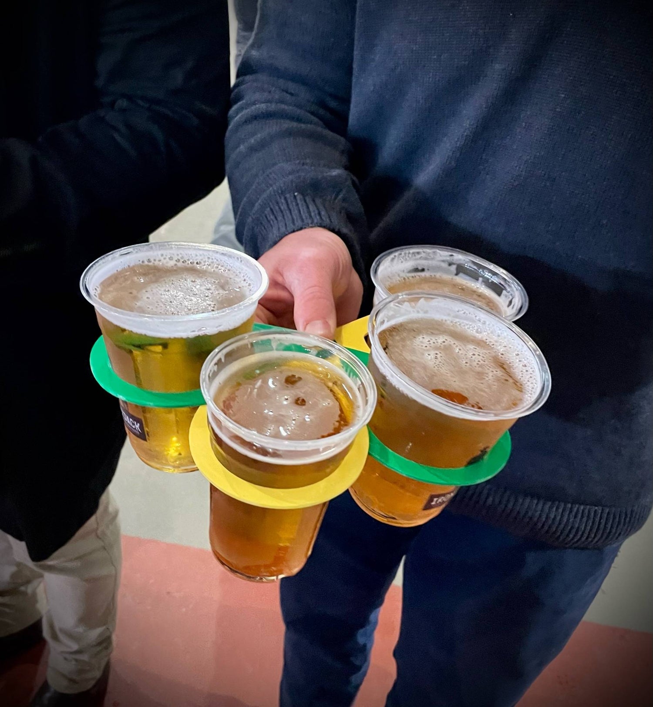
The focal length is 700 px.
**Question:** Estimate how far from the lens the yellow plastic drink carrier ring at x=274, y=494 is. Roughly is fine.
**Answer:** Around 0.34 m

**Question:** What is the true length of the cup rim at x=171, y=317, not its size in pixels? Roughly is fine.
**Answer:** Around 0.10 m

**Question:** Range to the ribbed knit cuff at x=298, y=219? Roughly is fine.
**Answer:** Around 0.46 m

